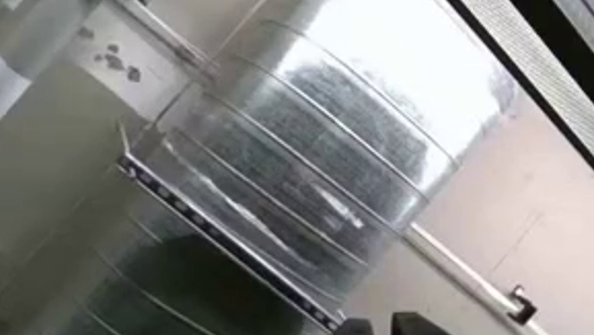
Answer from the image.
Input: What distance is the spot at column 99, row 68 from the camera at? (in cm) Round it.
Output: Estimated at 105 cm.
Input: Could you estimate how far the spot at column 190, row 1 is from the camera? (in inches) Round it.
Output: The depth is 41 in.
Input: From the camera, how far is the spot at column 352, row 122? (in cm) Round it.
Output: 90 cm or so.
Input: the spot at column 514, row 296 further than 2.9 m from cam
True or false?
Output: False.
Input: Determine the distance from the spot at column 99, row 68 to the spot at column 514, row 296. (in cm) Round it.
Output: It comes to 92 cm.
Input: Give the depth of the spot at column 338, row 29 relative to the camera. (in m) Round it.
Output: Its depth is about 0.91 m.
